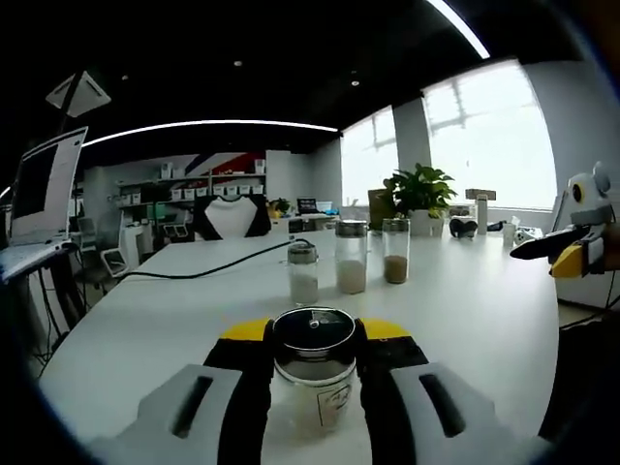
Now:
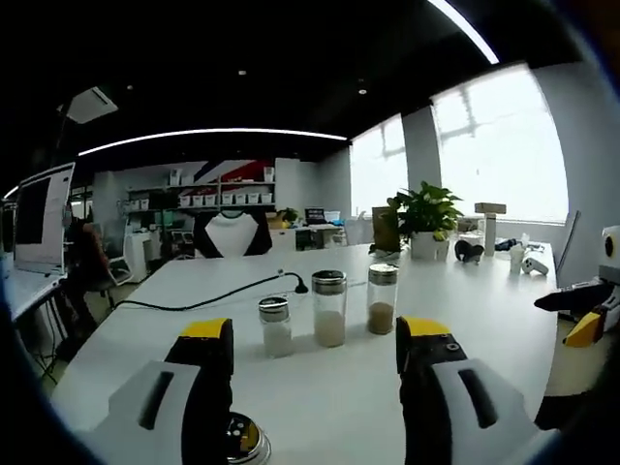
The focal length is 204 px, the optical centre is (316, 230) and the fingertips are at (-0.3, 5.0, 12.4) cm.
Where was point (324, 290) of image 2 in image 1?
[348, 231]
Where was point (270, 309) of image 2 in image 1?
[301, 249]
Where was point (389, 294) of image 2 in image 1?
[403, 244]
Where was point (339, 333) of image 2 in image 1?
[360, 281]
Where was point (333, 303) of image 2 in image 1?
[354, 252]
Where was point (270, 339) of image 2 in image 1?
[297, 286]
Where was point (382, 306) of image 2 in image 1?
[396, 258]
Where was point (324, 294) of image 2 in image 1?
[347, 237]
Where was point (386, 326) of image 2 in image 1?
[401, 277]
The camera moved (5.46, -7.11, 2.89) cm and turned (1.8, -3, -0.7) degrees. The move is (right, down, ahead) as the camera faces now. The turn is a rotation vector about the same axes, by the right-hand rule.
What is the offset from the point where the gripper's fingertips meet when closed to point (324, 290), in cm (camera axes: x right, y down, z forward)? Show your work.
Same point in image 1: (348, 231)
Lens distortion: small
Corrected for the turn = (348, 231) rotated by (-1.8, 3, 0.7) degrees = (359, 238)
Shift in y = 238 - 290 = -52 px
Pixels from centre = 238 - 230 = 8 px
Depth = (focal length × move down - pixels from centre × move ahead) / shift = (204 × (-7.11) - 8 × 2.89) / (-52) = (-1450.44 - 23.12) / (-52) = -1473.56 / (-52) = 28.3 cm
Right of the camera ≈ 1.0 cm
Down from the camera ≈ 8.5 cm
Offset = (right, down, depth) - fingertips = (1.0, 8.5, 28.3) - (-0.3, 5.0, 12.4) = (1.3, 3.5, 15.9) cm
Between the fingers? no
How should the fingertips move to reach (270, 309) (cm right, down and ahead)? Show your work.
Same point in image 1: (301, 249)
Lens distortion: too large to triangulate
Depth by eye ≈ 26.1 cm
Right of the camera ≈ -6.3 cm
Down from the camera ≈ 10.9 cm
Offset = (right, down, depth) - fingertips = (-6.3, 10.9, 26.1) - (-0.3, 5.0, 12.4) = (-6.0, 5.9, 13.7) cm
Between the fingers? no
